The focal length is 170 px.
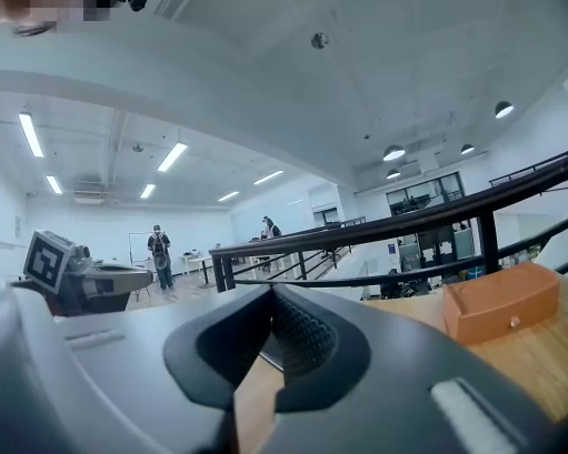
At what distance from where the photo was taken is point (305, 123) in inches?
118.76

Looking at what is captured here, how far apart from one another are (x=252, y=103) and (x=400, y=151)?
327.0 centimetres

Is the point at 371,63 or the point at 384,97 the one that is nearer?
the point at 371,63

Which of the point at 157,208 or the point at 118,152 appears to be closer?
the point at 118,152

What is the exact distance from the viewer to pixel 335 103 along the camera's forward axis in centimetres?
300.6

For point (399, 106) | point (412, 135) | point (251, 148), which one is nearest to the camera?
point (251, 148)

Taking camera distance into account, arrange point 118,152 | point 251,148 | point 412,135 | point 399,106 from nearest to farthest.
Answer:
point 251,148 < point 118,152 < point 399,106 < point 412,135

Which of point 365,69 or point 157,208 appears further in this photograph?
point 157,208

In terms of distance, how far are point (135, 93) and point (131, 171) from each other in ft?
14.30

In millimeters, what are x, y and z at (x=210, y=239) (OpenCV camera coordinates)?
(-2697, 499, 5893)

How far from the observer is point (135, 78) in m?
0.68

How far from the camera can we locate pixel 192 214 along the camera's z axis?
5.90 metres

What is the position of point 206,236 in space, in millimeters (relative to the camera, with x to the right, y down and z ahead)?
(-2897, 427, 5927)

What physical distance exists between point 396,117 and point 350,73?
220.2 centimetres

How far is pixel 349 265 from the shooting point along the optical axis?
3456 millimetres

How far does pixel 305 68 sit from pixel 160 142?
141.05 inches

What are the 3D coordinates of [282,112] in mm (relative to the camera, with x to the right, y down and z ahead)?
(5, -1879, 2379)

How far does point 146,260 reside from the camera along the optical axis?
4418 millimetres

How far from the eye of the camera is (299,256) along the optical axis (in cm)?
232.1

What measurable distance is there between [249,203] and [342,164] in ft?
11.46

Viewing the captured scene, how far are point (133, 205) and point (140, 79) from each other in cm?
518.7

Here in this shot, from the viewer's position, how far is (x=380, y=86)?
8.273 ft

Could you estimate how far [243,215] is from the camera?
19.610ft
